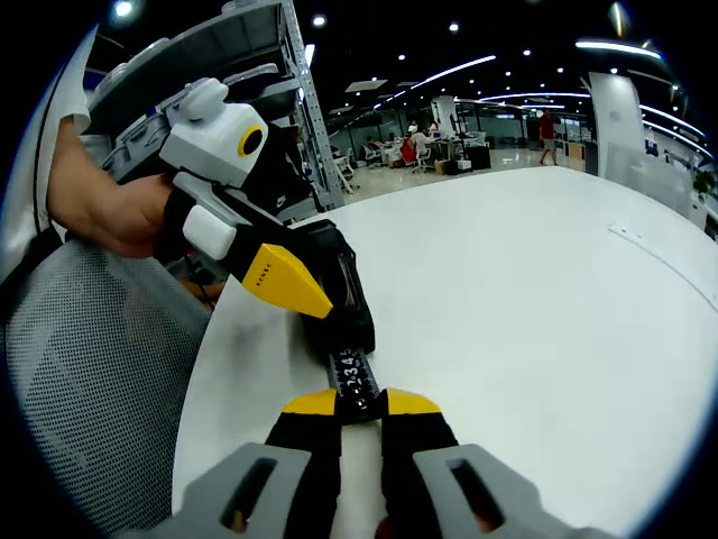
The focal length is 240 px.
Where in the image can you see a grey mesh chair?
(102,372)

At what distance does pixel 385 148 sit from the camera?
515.1 centimetres

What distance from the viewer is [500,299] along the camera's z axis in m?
0.174

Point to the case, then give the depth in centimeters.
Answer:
(342,286), 14.7 centimeters

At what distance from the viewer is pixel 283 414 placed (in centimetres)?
7.8

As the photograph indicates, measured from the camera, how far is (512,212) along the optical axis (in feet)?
1.047

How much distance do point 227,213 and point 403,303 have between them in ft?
0.504

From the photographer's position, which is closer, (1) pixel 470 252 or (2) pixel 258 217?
(2) pixel 258 217

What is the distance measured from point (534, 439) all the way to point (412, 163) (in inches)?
208.71

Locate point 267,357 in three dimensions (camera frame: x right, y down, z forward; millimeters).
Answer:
(-80, 67, 180)

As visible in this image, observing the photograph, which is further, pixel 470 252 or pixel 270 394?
pixel 470 252

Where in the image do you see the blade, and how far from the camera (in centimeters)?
(353, 376), 12.8 centimeters

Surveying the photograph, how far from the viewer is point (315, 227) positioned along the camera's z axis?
159mm

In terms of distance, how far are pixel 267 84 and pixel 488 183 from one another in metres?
0.885

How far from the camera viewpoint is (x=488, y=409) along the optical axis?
0.343 feet

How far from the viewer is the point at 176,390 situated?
0.161 m

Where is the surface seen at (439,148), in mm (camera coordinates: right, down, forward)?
(1490, -2526, 3990)

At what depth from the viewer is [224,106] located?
0.118 metres

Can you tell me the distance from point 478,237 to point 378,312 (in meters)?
0.171

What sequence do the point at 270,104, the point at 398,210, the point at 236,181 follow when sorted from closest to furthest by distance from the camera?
1. the point at 236,181
2. the point at 398,210
3. the point at 270,104
